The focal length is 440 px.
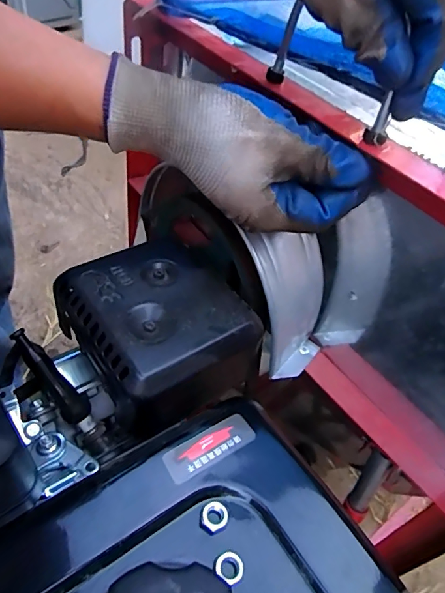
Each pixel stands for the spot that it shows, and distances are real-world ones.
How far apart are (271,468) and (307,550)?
4.3cm

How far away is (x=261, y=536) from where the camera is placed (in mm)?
222

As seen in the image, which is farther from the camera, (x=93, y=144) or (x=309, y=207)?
(x=93, y=144)

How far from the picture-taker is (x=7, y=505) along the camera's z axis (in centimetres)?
26.1

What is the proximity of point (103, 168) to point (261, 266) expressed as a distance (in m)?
1.20

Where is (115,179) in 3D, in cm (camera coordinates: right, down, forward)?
(-32.7, -35.9, 135.9)

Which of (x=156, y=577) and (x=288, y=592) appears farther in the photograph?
(x=288, y=592)

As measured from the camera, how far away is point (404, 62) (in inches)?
8.89

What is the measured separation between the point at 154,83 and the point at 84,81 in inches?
1.45

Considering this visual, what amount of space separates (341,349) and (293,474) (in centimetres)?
18.0

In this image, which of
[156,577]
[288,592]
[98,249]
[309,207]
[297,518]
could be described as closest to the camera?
[156,577]

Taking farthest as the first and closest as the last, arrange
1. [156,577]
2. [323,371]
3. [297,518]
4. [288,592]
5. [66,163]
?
[66,163], [323,371], [297,518], [288,592], [156,577]

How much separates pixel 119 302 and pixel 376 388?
0.23m

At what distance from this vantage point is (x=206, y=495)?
23.0 cm

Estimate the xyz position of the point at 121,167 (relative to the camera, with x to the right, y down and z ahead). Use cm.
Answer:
(-31.4, -40.4, 138.3)

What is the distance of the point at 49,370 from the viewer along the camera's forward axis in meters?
0.34

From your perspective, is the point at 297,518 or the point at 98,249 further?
the point at 98,249

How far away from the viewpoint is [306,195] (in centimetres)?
27.2

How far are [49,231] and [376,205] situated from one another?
1.01m

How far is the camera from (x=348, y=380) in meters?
0.38

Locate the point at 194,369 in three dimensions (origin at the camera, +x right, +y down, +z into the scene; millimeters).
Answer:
(-18, 47, 288)

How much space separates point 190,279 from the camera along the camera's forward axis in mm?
327

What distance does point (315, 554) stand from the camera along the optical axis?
220 mm
